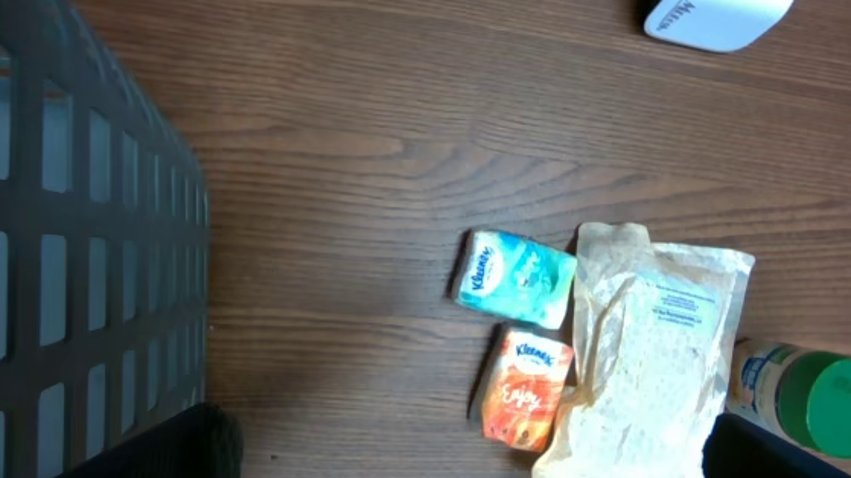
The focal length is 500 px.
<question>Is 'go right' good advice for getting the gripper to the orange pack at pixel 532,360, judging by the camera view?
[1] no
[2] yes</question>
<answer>2</answer>
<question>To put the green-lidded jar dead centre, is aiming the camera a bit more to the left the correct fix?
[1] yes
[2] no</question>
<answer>2</answer>
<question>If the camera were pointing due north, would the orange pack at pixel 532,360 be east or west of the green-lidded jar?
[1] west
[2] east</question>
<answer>1</answer>
